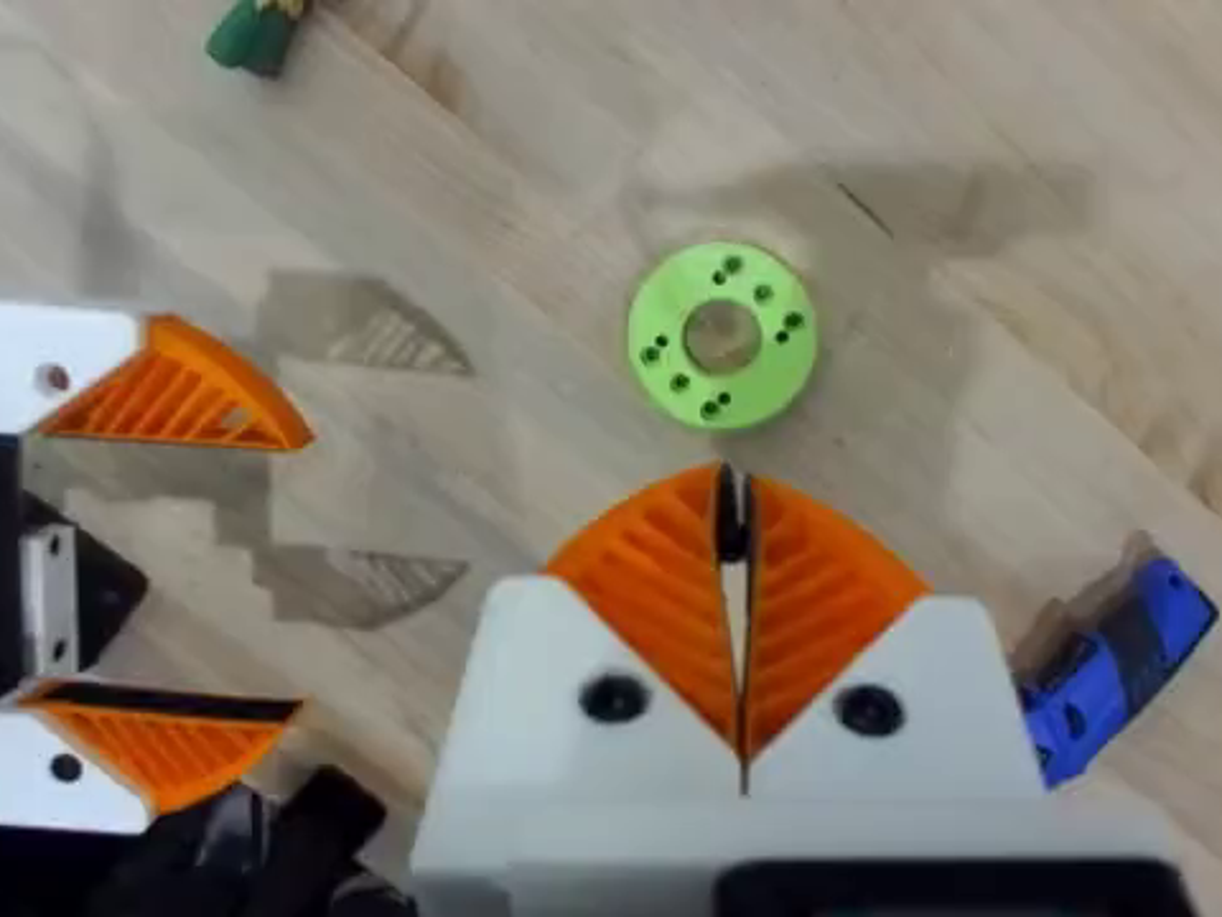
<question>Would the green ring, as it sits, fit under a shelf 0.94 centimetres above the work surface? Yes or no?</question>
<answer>No.</answer>
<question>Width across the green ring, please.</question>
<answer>Approximately 8.9 centimetres.</answer>
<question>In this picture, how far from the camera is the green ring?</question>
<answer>Approximately 43.5 centimetres.</answer>
